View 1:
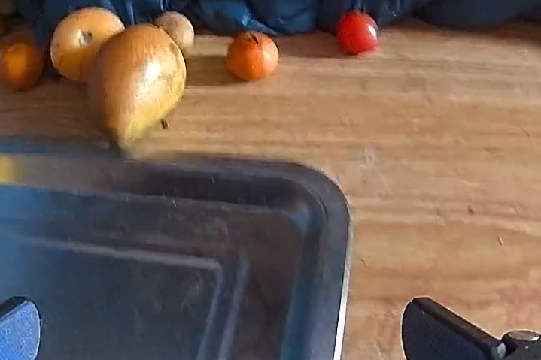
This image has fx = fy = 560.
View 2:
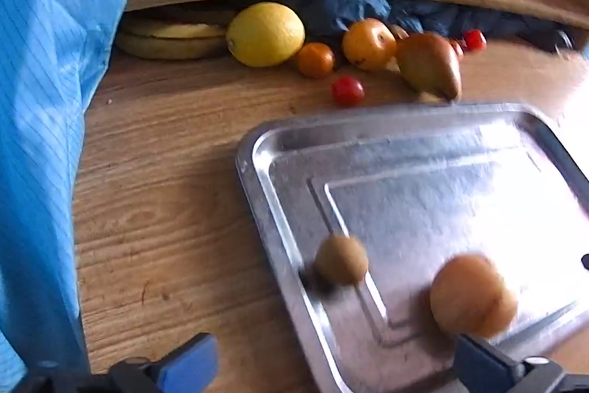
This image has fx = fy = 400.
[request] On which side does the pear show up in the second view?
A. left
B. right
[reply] B
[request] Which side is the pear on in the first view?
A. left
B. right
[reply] A
